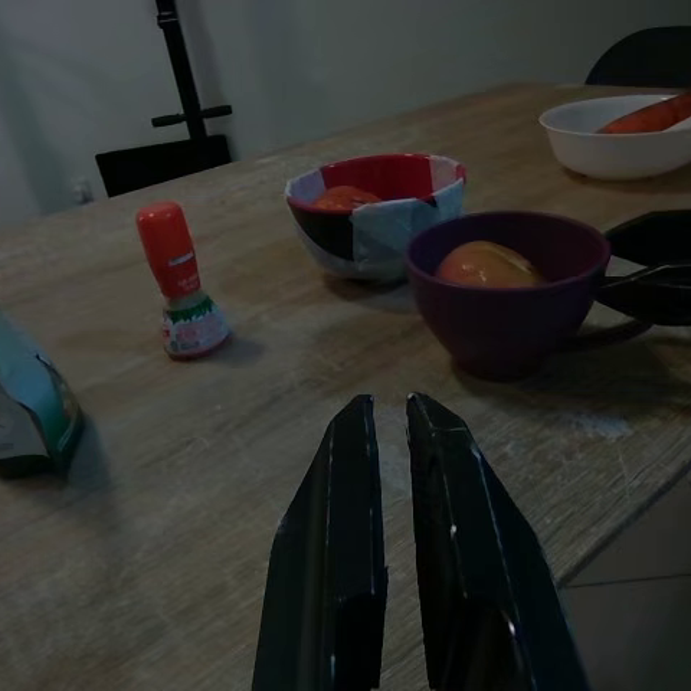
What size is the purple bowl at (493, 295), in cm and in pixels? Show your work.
Actual span ~ 8.2 cm
Endpoints: (415, 295), (592, 295)
Span in pixels = 592 - 415 = 177 px
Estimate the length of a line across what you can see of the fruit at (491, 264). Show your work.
Actual span ~ 4.8 cm
Endpoints: (441, 264), (531, 264)
Span in pixels = 531 - 441 = 90 px
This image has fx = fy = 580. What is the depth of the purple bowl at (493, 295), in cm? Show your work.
Distance = focal length * actual span / span in pixels = 580 * 8.2 / 177 = 26.9 cm
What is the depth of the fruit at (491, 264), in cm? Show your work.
Distance = focal length * actual span / span in pixels = 580 * 4.8 / 90 = 30.9 cm
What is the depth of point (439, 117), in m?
0.88
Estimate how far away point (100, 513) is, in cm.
26.1
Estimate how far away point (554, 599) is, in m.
0.07
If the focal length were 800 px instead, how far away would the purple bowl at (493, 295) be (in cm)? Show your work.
Distance = focal length * actual span / span in pixels = 800 * 8.2 / 177 = 37.1 cm
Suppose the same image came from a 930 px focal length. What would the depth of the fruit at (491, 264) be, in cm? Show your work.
Distance = focal length * actual span / span in pixels = 930 * 4.8 / 90 = 49.6 cm
